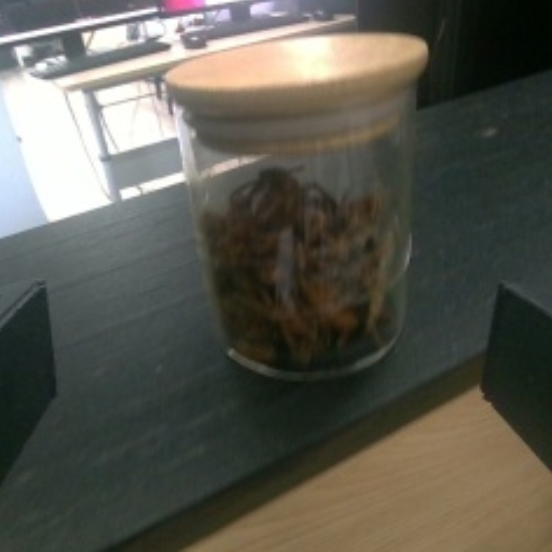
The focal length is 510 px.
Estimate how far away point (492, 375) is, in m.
0.096
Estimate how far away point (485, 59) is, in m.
1.391
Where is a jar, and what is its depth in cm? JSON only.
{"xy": [295, 106], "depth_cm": 11.1}
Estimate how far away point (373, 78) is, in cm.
11.4
